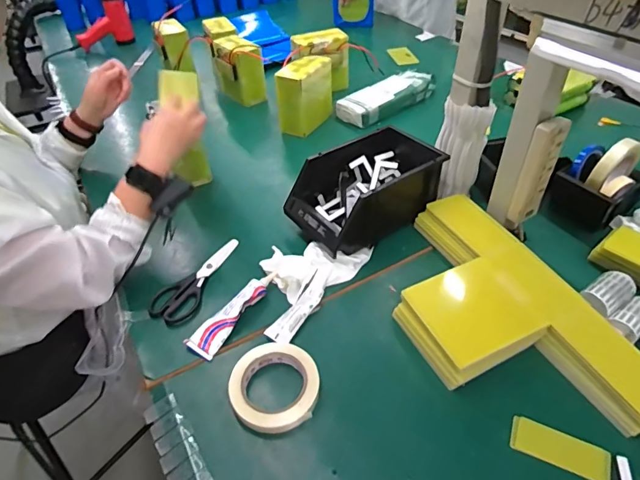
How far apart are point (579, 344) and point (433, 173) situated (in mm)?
335

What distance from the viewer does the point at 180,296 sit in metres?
0.665

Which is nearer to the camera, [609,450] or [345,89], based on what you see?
[609,450]

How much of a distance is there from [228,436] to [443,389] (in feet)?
0.908

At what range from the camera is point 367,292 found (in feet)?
2.191

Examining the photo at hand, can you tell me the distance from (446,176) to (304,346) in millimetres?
400

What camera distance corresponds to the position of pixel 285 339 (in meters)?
0.598

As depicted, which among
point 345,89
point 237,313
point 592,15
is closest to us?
point 592,15

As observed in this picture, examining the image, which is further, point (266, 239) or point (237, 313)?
point (266, 239)

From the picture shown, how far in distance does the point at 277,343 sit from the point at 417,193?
348 millimetres

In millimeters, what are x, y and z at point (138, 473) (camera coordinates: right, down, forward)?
(-477, 612, 1123)

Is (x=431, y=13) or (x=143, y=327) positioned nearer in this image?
(x=143, y=327)

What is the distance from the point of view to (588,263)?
683 mm

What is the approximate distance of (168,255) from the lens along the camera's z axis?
745 mm

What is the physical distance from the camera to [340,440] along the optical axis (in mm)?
519

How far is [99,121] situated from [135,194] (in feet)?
1.186

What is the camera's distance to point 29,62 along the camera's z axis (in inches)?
76.16

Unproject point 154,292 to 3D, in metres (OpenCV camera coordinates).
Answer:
(-0.265, 0.084, 0.685)

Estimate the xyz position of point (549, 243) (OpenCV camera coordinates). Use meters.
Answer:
(0.391, 0.007, 0.731)

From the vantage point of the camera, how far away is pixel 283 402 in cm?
55.0

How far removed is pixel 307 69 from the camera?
3.203 feet

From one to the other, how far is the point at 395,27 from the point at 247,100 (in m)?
0.728

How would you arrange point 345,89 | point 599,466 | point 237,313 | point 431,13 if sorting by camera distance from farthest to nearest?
1. point 431,13
2. point 345,89
3. point 237,313
4. point 599,466
